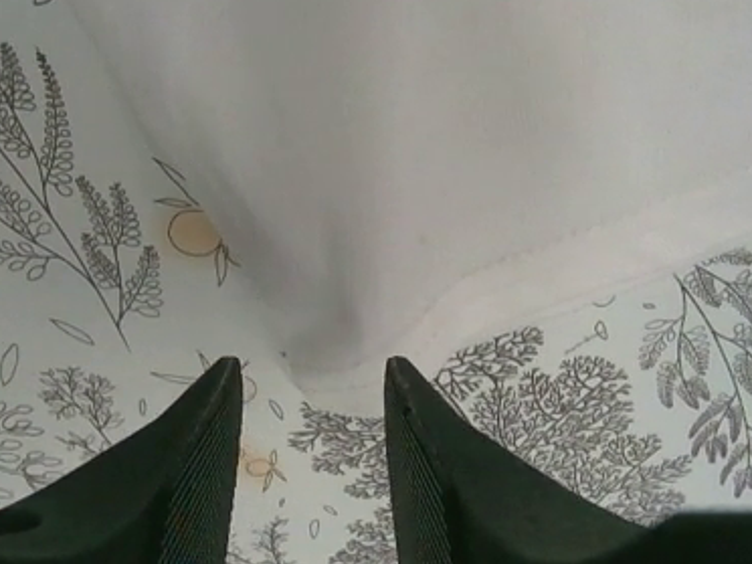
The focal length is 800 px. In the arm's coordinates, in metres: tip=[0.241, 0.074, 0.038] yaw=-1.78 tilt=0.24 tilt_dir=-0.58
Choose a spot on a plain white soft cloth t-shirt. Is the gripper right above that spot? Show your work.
Plain white soft cloth t-shirt: at (482, 47)
Going straight down, the gripper lands at: (300, 281)
Offset right in the image ≈ 0.033 m
Offset up in the image ≈ 0.052 m
Image right, in the arm's axes = (cos(yaw), sin(yaw)) = (cos(-1.78), sin(-1.78)) = (-0.208, -0.978)
Image up, in the arm's axes = (-sin(yaw), cos(yaw)) = (0.978, -0.208)
Move = offset right · image right + offset up · image up = 0.033 · (-0.208, -0.978) + 0.052 · (0.978, -0.208) = (0.044, -0.043) m
Goal = tip + move = (0.241, 0.074) + (0.044, -0.043) = (0.285, 0.031) m
Distance to move = √(0.044² + (-0.043)²) = 0.062 m
Lined up (within 0.02 m)? 0.062 ≥ 0.02, so no
